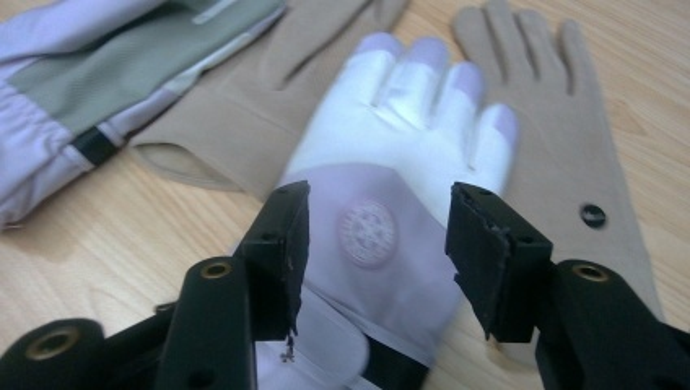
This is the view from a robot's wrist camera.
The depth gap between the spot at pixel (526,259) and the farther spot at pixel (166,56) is 5.5 inches.
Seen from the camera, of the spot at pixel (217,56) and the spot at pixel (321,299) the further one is the spot at pixel (217,56).
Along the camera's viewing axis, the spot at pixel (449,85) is 7.8 inches out.
